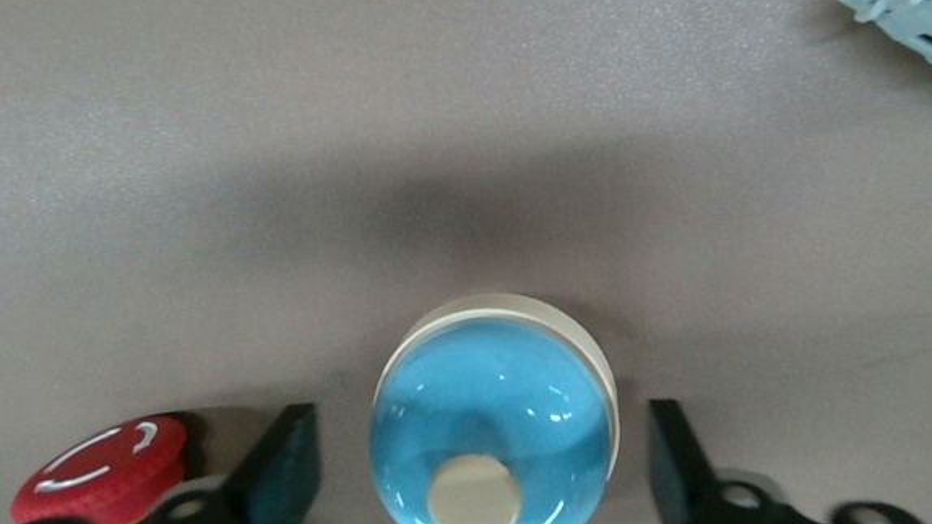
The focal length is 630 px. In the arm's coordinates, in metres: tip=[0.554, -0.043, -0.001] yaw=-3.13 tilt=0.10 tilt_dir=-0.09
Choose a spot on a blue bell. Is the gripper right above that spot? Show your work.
Blue bell: pixel (492, 433)
Spot straight below the gripper: (481, 419)
Offset right in the image ≈ 0.007 m
Offset up in the image ≈ 0.011 m (measured in the arm's xy plane; from this camera angle, the point appears below the landing spot)
Image right, in the arm's axes = (cos(yaw), sin(yaw)) = (cos(-3.13), sin(-3.13)) = (-1.000, -0.012)
Image up, in the arm's axes = (-sin(yaw), cos(yaw)) = (0.012, -1.000)
Move = offset right · image right + offset up · image up = 0.007 · (-1.000, -0.012) + 0.011 · (0.012, -1.000) = (-0.007, -0.011) m
Target = tip + move = (0.554, -0.043) + (-0.007, -0.011) = (0.547, -0.054) m
Distance to move = √((-0.007)² + (-0.011)²) = 0.013 m
Lined up (within 0.02 m)? 0.013 < 0.02, so yes
